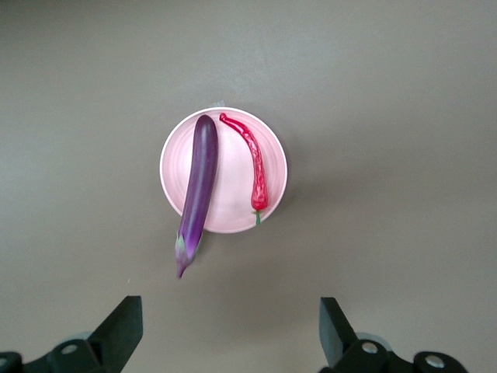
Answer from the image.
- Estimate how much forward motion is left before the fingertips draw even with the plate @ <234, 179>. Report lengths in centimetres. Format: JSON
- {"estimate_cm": 32.8}
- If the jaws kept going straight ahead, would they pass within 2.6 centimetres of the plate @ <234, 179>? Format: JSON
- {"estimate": false}
